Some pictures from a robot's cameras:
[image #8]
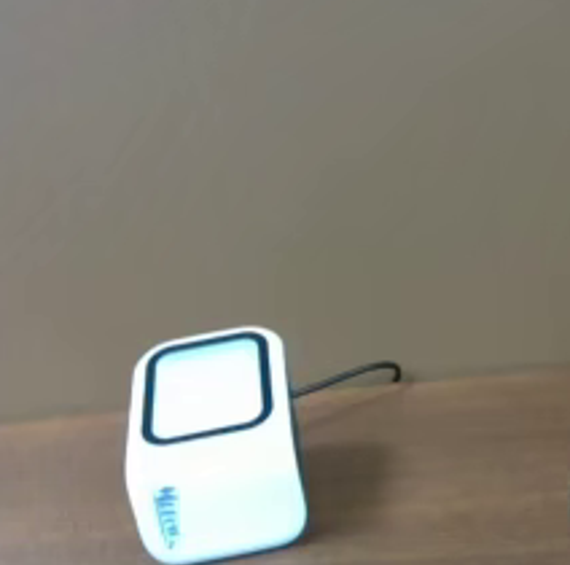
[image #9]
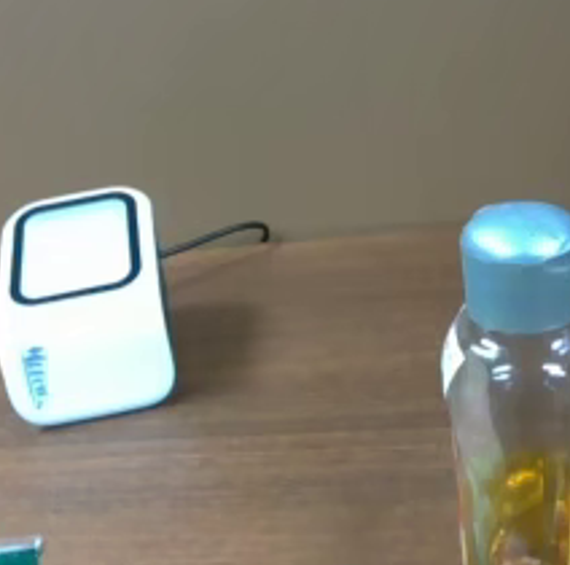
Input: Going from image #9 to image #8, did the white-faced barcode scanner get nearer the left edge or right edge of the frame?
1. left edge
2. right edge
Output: 2
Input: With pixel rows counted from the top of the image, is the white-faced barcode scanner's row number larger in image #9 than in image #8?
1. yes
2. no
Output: 2
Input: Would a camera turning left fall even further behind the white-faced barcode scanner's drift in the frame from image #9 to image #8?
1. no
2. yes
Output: 2
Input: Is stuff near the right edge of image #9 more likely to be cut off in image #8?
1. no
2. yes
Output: 2
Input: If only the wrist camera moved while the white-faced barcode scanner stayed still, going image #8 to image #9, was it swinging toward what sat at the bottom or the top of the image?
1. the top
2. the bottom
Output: 2
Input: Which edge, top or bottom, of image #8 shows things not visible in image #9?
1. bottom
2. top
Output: 2
